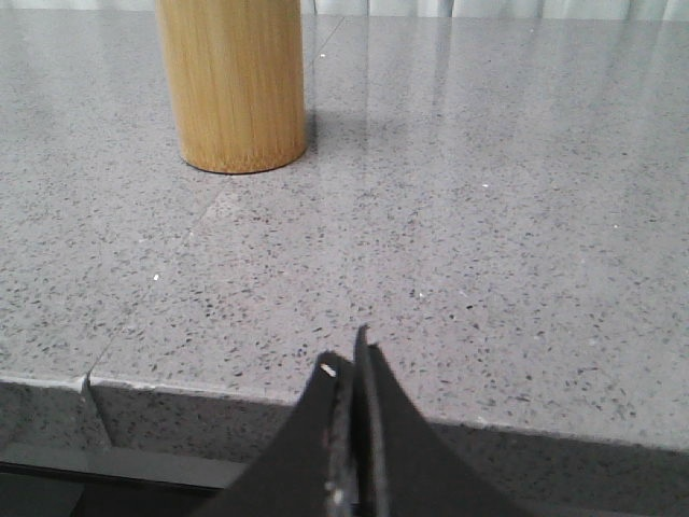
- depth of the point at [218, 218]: 10.9 in
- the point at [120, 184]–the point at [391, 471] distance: 11.1 in
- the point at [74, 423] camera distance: 7.6 in
